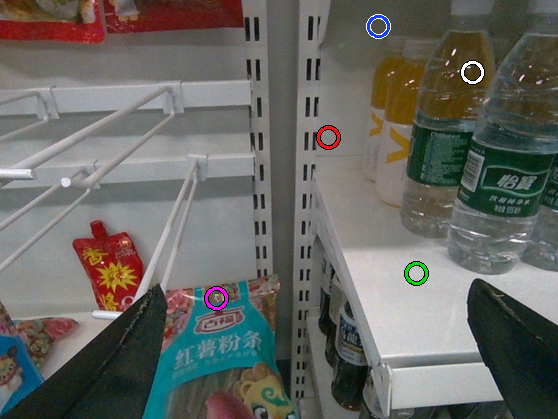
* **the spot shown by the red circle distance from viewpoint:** 53.5 centimeters
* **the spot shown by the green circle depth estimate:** 33.5 centimeters
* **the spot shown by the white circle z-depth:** 31.2 centimeters
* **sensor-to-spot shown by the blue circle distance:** 46.9 centimeters
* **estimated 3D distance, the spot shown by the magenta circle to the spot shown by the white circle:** 48.2 centimeters
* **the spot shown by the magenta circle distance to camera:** 61.1 centimeters
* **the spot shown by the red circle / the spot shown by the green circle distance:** 26.4 centimeters
